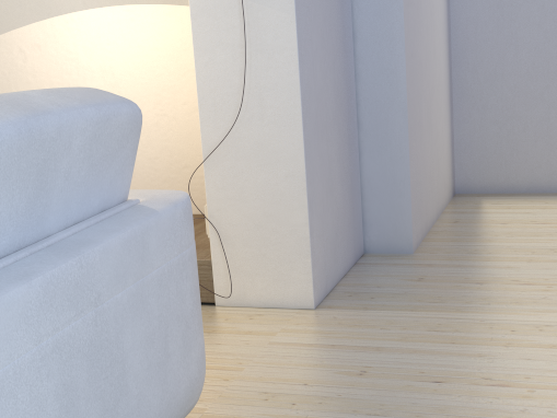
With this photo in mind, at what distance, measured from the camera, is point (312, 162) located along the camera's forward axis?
316 cm

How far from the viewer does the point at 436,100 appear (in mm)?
4314

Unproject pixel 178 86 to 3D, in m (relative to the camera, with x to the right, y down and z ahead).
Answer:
(-0.40, -0.49, 3.93)

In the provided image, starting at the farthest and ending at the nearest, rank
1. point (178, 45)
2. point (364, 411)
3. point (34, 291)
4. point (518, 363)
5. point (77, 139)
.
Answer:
point (178, 45) → point (518, 363) → point (364, 411) → point (77, 139) → point (34, 291)

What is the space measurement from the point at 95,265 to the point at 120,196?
15.5 inches

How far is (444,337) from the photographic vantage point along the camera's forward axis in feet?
9.34

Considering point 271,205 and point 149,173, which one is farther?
point 149,173

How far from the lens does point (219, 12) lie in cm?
307

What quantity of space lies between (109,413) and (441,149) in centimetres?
291

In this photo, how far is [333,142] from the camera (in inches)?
134

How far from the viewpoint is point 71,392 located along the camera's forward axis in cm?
170

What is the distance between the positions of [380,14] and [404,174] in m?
0.61

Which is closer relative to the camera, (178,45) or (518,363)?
(518,363)

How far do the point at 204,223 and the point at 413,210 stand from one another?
0.82m

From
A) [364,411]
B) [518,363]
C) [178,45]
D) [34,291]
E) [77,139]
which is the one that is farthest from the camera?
[178,45]

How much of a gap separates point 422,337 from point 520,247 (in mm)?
1076

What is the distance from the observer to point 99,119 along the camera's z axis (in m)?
1.95

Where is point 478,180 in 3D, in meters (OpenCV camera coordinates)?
(0.99, -0.14, 4.84)

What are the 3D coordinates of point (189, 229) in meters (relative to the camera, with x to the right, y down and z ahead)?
(-0.20, 0.05, 2.21)

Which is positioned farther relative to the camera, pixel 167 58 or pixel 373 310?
pixel 167 58

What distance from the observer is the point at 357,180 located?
147 inches

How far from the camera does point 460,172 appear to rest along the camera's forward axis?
4.86 m

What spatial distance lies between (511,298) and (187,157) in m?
1.48
